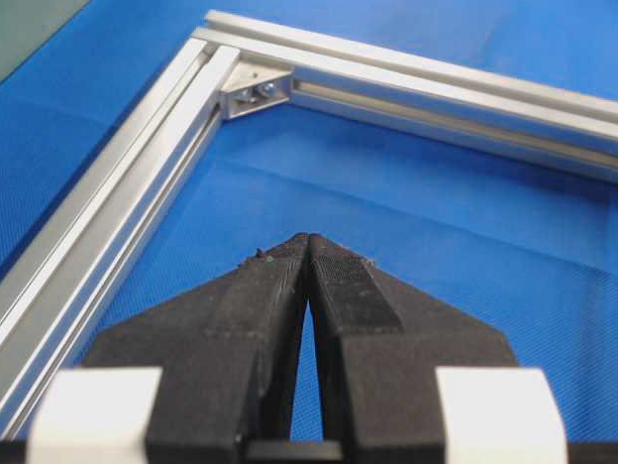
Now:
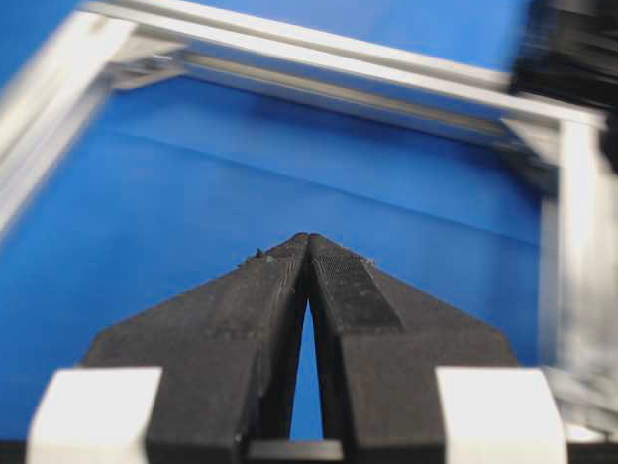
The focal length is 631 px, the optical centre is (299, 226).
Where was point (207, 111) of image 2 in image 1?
[313, 139]
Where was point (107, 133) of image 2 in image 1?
[216, 162]
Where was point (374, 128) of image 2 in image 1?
[484, 156]
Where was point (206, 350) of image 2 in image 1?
on the gripper
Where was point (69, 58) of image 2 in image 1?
[177, 88]
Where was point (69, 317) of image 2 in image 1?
hidden
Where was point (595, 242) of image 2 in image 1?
out of view
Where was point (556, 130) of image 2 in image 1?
out of view
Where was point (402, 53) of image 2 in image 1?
[513, 79]
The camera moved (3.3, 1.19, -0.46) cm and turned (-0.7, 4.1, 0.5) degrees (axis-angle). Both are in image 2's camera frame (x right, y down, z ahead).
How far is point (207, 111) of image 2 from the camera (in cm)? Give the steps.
Same point in image 1: (313, 139)
Lens distortion: small
Without the rotation = (313, 139) rotated by (0.7, -4.1, -0.5) degrees = (267, 131)
Shift in x = 267 - 207 = 60 px
Pixels from centre = 267 - 299 = -32 px
Depth = (focal length * move right - pixels from centre * move ahead) / shift = (631 * 3.3 - (-32) * (-0.46)) / 60 = (2082.3 - 14.72) / 60 = 2067.58 / 60 = 34.5 cm
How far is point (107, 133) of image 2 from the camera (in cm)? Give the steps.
Same point in image 1: (216, 162)
Lens distortion: small
Without the rotation = (216, 162) rotated by (0.7, -4.1, -0.5) degrees = (169, 154)
Shift in x = 169 - 107 = 62 px
Pixels from centre = 169 - 299 = -130 px
Depth = (focal length * move right - pixels from centre * move ahead) / shift = (631 * 3.3 - (-130) * (-0.46)) / 62 = (2082.3 - 59.8) / 62 = 2022.5 / 62 = 32.6 cm
